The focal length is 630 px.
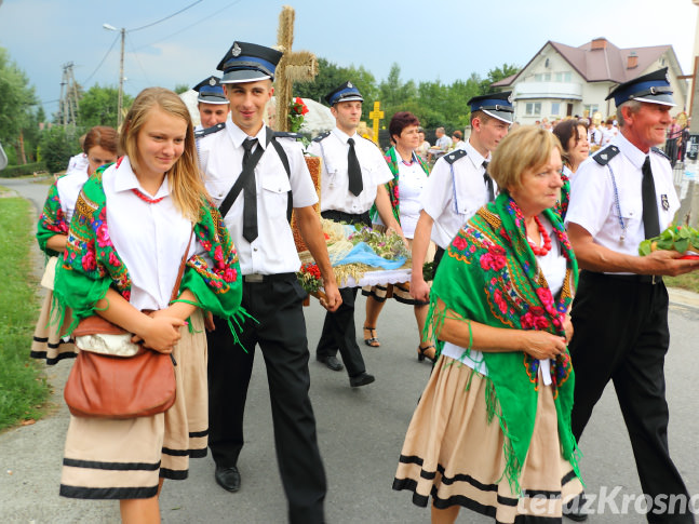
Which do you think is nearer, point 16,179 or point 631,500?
point 631,500

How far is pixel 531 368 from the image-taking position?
2497 mm

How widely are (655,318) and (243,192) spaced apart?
2.19m

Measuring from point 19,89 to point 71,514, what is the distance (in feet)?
107

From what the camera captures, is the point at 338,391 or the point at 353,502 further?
the point at 338,391

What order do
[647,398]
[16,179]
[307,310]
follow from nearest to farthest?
[647,398], [307,310], [16,179]

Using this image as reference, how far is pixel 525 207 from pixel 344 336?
290 cm

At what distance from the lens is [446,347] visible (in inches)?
107

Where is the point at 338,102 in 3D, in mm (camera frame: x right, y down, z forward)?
(-103, -1534, 6084)

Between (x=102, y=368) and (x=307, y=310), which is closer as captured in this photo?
(x=102, y=368)

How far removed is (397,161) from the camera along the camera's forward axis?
6.29 meters

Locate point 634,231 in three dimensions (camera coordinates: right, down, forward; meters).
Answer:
(1.44, -0.15, 3.19)

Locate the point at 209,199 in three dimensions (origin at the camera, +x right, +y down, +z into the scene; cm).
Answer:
(-63, -28, 284)

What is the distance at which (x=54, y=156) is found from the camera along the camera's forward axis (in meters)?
42.7

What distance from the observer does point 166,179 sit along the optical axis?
107 inches

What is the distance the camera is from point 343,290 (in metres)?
5.09

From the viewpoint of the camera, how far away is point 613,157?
3245 mm

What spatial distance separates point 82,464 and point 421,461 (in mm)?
1351

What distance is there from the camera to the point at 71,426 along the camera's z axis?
2453mm

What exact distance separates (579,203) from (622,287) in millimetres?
478

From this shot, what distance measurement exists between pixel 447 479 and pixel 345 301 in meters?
2.68

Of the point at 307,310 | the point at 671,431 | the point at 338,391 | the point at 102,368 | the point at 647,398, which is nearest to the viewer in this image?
the point at 102,368

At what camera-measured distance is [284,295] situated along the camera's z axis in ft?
11.0
